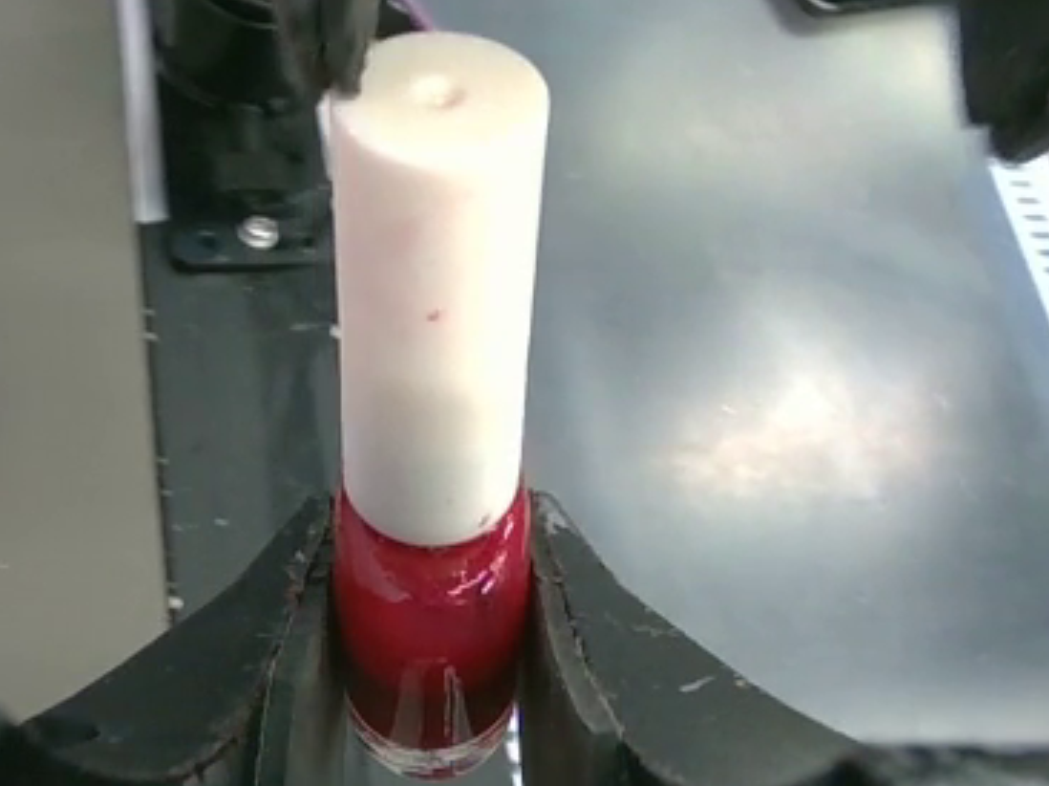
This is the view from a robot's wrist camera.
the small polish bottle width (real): 15 millimeters
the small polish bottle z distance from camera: 73 millimeters
